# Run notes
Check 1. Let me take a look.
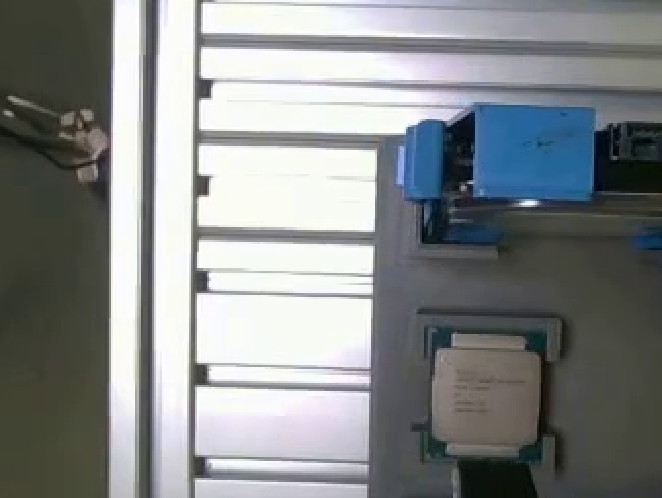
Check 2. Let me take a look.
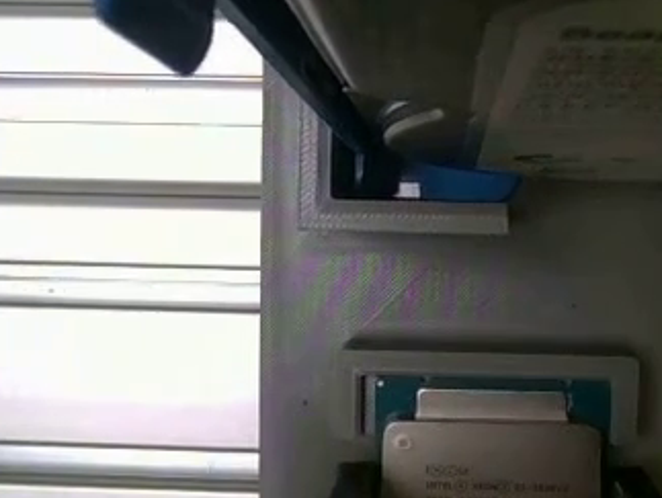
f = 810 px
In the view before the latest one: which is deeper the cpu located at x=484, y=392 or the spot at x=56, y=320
spot at x=56, y=320
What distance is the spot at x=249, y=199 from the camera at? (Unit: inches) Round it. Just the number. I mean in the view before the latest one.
14
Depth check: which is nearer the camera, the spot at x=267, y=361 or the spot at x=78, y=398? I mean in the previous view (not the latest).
spot at x=267, y=361
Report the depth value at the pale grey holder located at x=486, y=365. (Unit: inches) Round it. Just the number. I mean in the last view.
6
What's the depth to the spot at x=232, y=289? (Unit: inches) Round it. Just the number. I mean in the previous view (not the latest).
14
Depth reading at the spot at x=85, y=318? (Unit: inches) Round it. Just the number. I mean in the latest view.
7
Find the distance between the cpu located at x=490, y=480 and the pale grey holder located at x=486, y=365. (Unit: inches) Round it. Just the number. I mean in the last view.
1
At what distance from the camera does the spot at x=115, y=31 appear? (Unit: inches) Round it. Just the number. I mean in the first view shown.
14
